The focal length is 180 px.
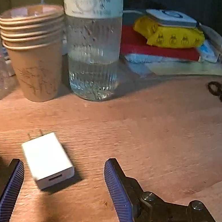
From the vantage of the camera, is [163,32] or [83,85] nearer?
[83,85]

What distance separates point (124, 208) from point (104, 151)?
0.097 metres

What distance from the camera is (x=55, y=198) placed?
13.0cm

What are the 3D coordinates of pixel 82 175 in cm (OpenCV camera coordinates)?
(-2.4, 5.8, 15.1)

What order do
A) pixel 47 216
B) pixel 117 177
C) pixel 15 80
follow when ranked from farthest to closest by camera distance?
pixel 15 80
pixel 47 216
pixel 117 177

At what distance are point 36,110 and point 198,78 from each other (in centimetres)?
28.7

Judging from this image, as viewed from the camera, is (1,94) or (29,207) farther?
(1,94)

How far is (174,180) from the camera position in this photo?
0.523 ft

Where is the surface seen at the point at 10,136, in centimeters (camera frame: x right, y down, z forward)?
(-10.7, 2.8, 16.5)

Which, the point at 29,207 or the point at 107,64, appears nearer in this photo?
the point at 29,207

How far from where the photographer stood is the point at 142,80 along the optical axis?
0.272 metres

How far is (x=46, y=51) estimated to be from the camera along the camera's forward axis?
16.3 centimetres

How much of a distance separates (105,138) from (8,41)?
143mm

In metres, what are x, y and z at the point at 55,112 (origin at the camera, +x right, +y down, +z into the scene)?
(-0.066, 0.002, 0.201)

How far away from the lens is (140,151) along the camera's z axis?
17.9cm

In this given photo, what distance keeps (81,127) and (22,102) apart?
8.7 cm

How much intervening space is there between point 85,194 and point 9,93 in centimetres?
17.1

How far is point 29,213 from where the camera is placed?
0.115 metres

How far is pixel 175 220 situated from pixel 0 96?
0.769 ft

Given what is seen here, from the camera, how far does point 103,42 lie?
0.562 ft

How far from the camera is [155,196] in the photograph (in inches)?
3.14

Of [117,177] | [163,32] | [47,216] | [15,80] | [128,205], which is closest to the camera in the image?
[128,205]

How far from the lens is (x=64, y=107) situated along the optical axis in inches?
8.28
